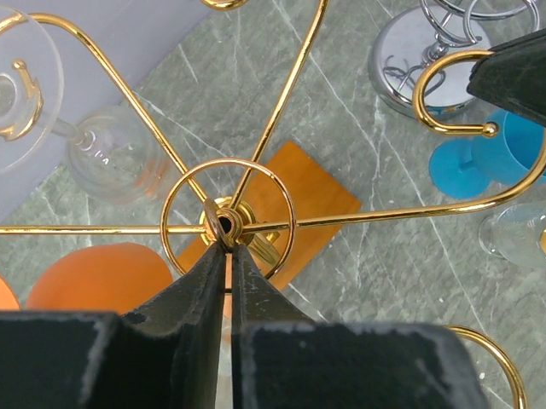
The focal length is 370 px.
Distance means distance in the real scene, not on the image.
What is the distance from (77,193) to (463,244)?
0.505 metres

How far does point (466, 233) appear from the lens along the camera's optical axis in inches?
18.23

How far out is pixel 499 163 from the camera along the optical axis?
1.088 ft

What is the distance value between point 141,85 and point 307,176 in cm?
26.5

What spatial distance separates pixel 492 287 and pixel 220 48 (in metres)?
0.460

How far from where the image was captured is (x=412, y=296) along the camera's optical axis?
1.499 ft

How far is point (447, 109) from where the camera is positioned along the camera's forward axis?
18.39 inches

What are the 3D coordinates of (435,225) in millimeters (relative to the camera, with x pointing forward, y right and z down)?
(465, 197, 26)

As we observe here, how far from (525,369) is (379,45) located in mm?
423

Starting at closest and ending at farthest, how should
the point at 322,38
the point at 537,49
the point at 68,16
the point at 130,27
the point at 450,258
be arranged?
the point at 537,49 < the point at 68,16 < the point at 130,27 < the point at 450,258 < the point at 322,38

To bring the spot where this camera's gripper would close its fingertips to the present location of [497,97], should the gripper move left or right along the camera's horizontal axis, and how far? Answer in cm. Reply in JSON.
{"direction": "right", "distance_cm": 9.5}

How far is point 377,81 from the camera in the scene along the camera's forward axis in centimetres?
47.7

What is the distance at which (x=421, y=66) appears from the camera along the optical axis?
0.468 m

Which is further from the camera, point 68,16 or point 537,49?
point 68,16

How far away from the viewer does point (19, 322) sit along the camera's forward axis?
32 mm

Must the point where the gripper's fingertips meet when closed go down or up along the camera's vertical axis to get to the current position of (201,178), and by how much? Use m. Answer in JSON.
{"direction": "up", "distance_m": 0.053}

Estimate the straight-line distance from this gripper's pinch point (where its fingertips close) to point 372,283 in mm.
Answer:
350

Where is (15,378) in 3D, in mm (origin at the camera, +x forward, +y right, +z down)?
(29, -22, 15)

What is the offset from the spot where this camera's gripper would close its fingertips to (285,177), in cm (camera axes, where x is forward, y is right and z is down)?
(31.3, 3.3, -5.2)

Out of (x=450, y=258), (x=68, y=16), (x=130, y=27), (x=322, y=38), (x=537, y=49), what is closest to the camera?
(x=537, y=49)

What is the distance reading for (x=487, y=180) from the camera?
465mm

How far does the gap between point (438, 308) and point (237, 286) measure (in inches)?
16.77

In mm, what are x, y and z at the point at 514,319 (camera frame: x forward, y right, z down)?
(450, 281, 134)

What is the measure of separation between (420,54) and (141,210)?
0.408 meters

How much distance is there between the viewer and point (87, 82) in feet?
1.428

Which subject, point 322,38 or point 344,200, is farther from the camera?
point 322,38
